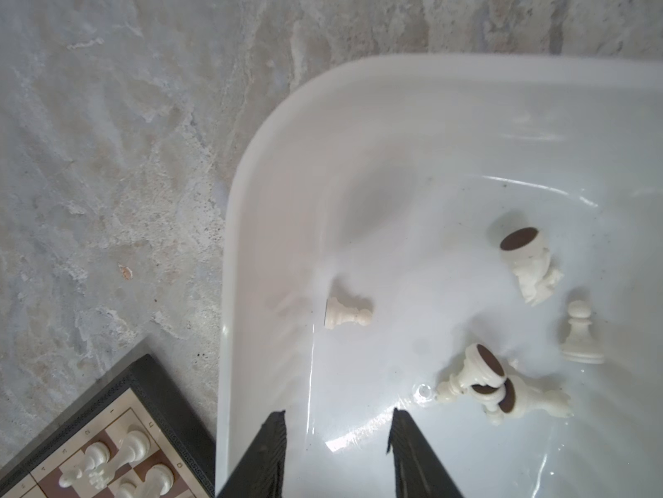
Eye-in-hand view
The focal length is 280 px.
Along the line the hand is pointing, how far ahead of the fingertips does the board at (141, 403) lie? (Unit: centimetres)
6.3
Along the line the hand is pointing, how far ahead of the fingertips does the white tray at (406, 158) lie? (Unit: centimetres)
8.0
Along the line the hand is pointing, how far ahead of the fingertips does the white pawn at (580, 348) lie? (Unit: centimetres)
3.3
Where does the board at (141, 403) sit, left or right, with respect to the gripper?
left
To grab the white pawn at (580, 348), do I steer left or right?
right
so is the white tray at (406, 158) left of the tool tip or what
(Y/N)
N
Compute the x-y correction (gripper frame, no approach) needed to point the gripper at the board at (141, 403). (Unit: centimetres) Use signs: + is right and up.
-12.5, -6.5
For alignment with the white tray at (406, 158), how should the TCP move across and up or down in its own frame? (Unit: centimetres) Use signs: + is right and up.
3.5, 7.1
